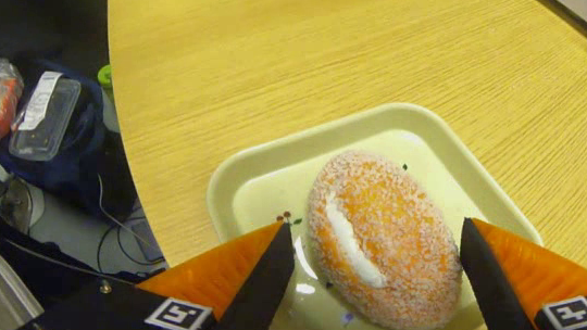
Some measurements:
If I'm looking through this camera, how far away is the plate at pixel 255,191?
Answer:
Approx. 0.201 metres
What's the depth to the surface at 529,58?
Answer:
Approx. 0.239 metres
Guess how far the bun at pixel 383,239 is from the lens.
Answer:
Approx. 0.140 metres
